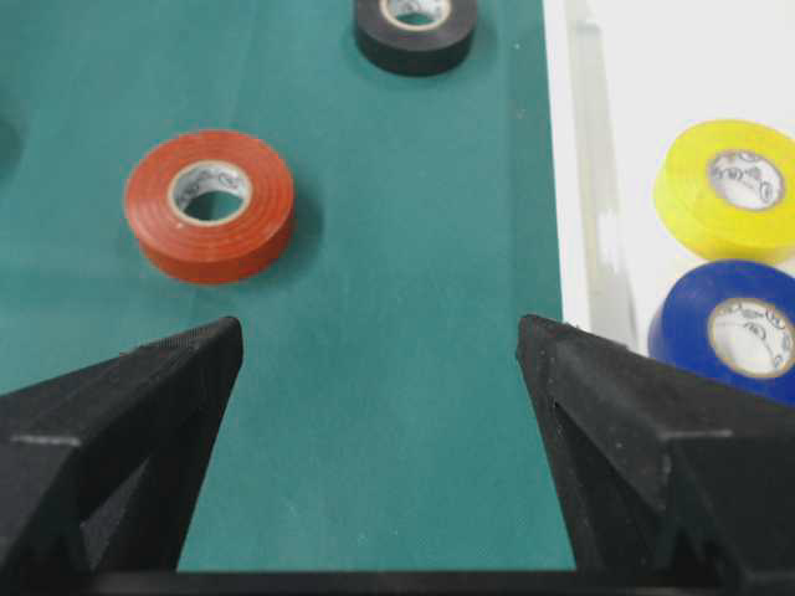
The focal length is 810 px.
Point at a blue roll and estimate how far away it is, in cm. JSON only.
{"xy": [722, 325], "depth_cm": 33.7}
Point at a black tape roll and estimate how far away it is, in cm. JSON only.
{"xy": [426, 49], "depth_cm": 40.3}
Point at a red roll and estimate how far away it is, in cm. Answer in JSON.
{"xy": [200, 251], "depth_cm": 33.8}
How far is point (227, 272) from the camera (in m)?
0.34
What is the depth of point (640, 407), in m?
0.10
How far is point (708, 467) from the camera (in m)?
0.08
